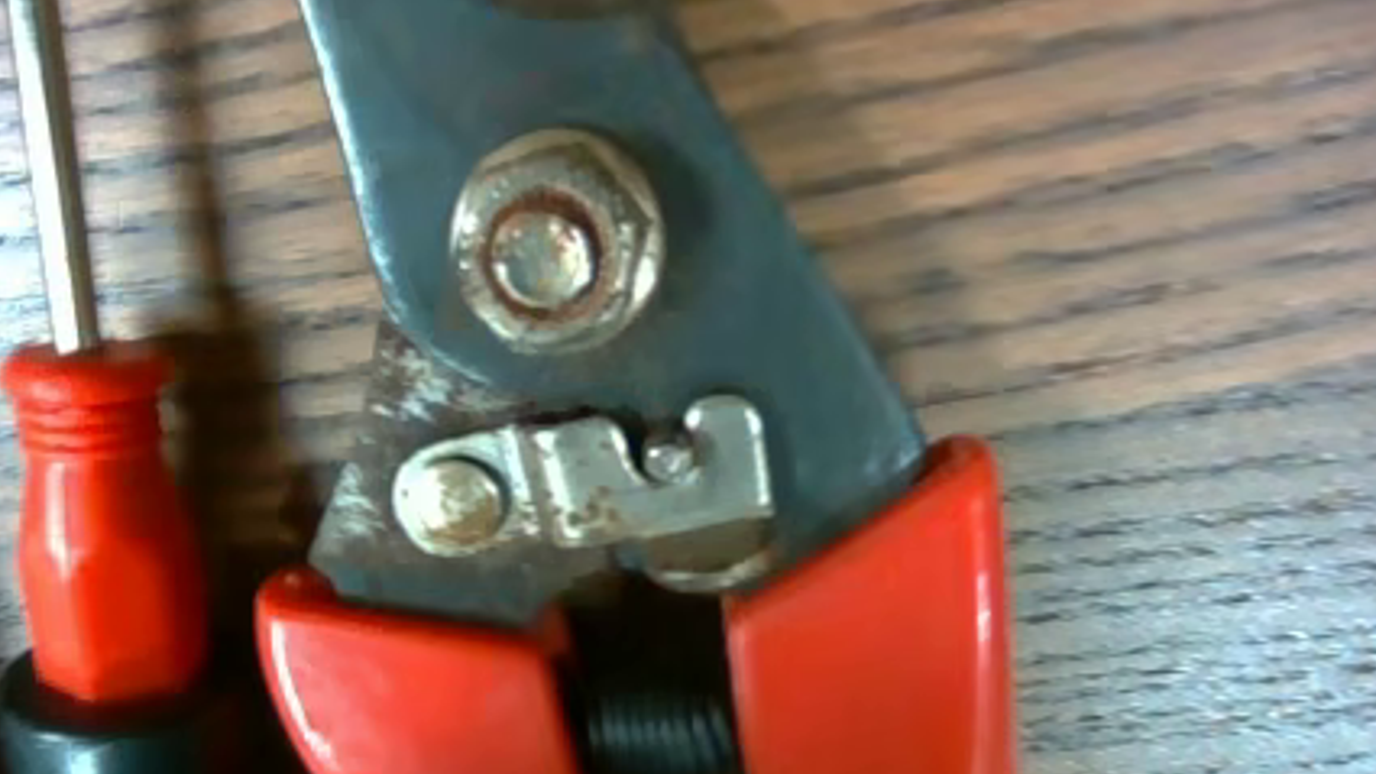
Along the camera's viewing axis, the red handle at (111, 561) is 7 cm out.
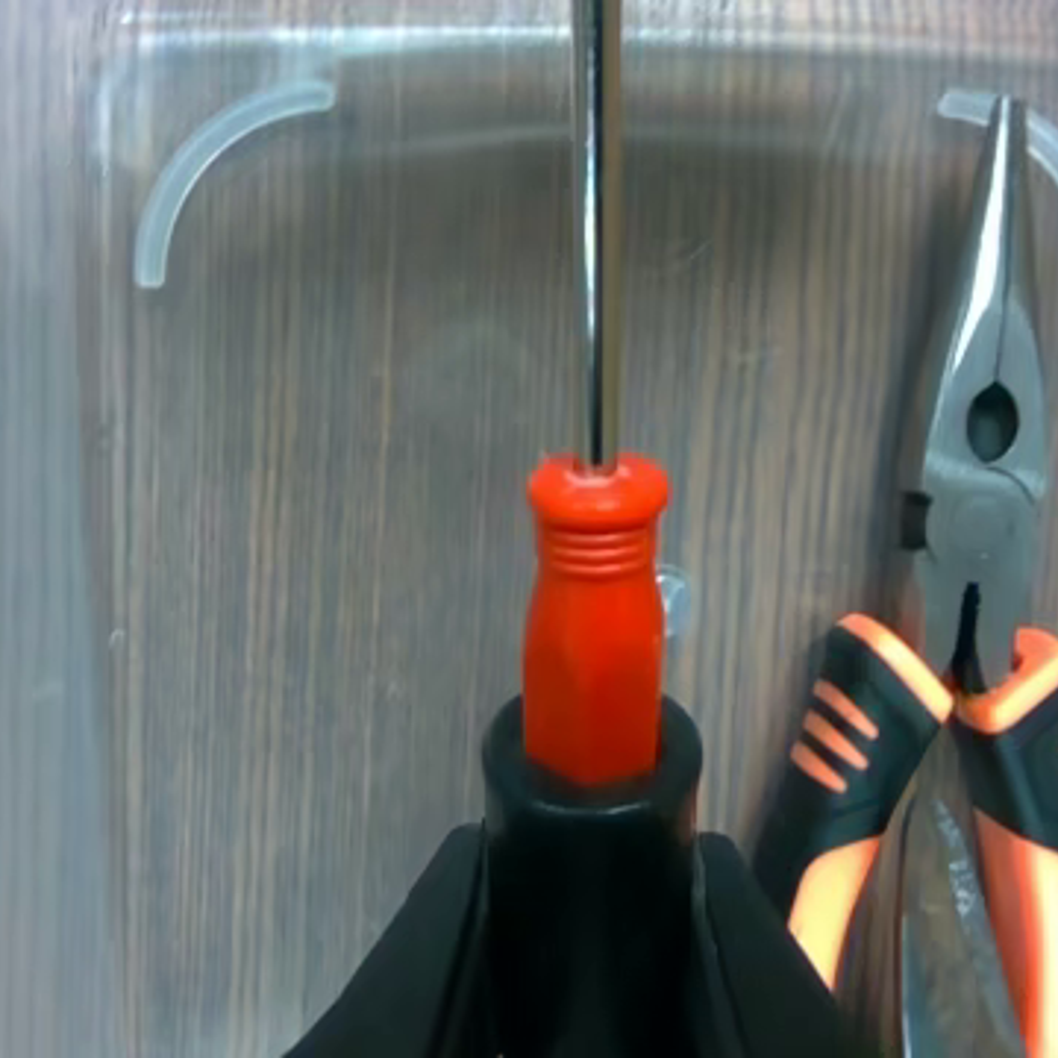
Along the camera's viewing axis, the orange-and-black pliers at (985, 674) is 13 cm out.
